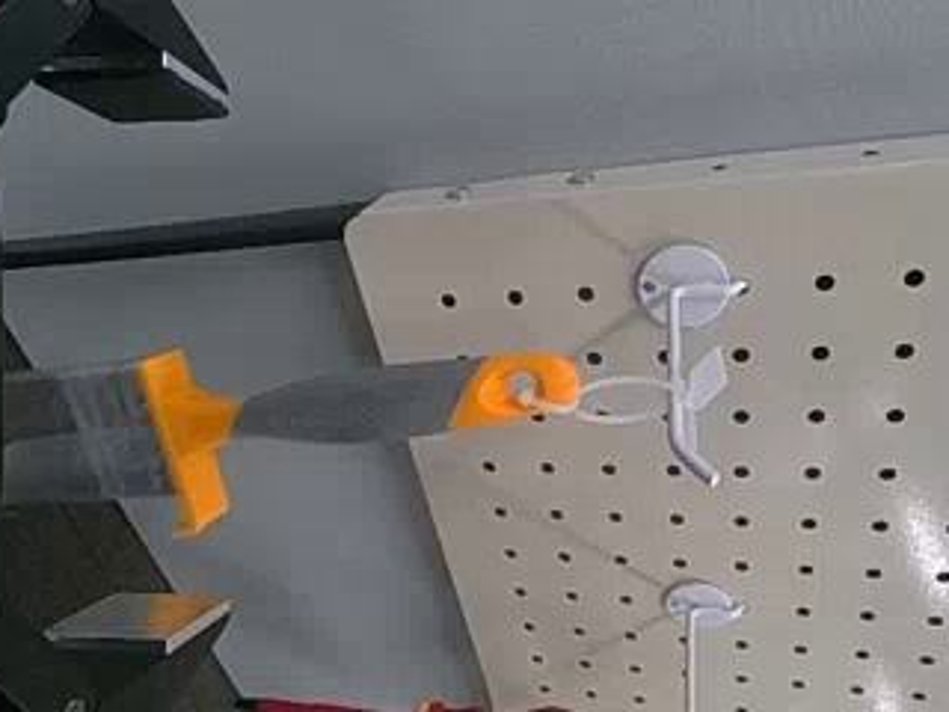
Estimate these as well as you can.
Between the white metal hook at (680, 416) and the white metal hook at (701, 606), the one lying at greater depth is the white metal hook at (701, 606).
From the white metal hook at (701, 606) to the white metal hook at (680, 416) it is 18.3 cm.
